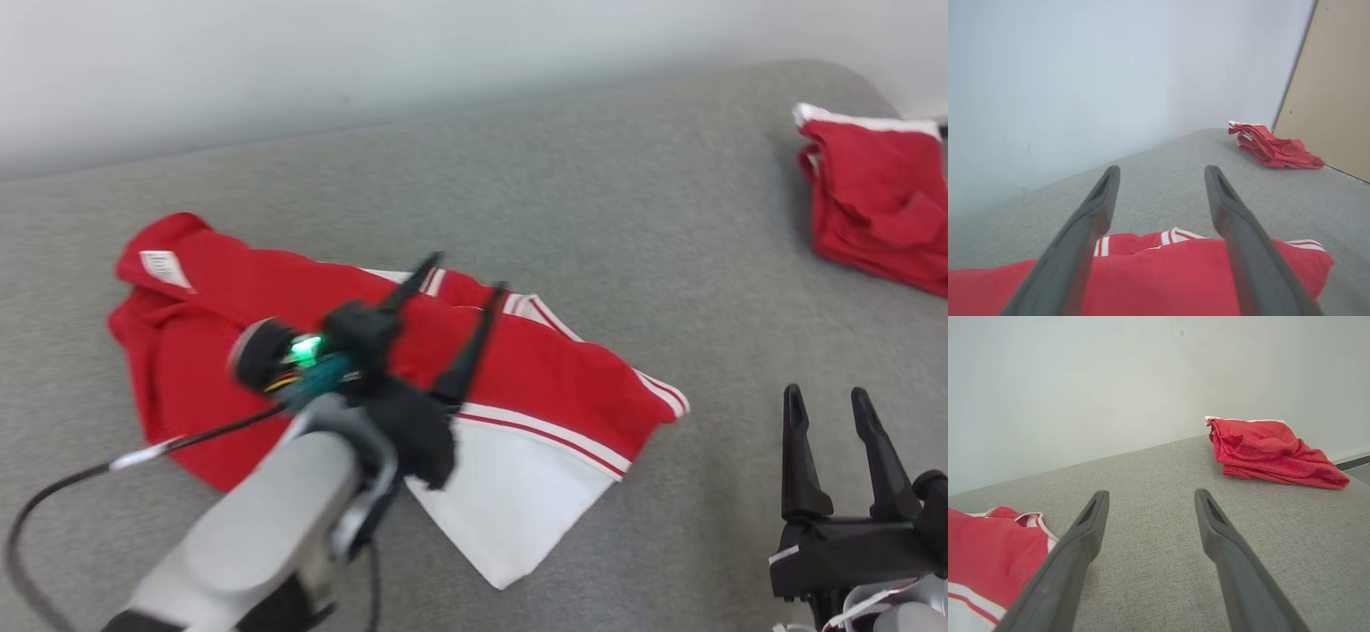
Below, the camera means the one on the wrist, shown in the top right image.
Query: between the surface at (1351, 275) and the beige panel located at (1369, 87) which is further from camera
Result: the beige panel located at (1369, 87)
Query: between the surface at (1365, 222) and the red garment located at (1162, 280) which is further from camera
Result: the surface at (1365, 222)
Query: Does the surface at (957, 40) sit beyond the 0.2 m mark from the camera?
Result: yes
